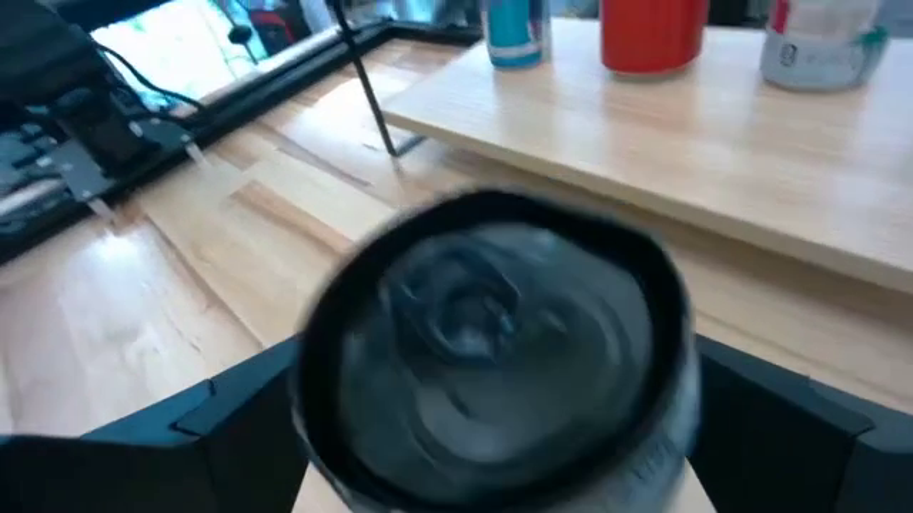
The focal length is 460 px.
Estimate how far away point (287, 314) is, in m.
0.302
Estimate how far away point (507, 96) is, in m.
0.345
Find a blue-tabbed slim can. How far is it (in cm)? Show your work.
Pixel: (508, 27)
Edges: (485, 34), (548, 34)
Size in pixels = 548 - 485 = 63 px
Real size ≈ 4.9 cm
Depth = focal length × real size / size in pixels = 460 × 4.9 / 63 = 35.8 cm
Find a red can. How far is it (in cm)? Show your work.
Pixel: (651, 27)
Edges: (602, 37), (701, 37)
Size in pixels = 701 - 602 = 99 px
Real size ≈ 6.2 cm
Depth = focal length × real size / size in pixels = 460 × 6.2 / 99 = 28.8 cm
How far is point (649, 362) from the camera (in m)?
0.079
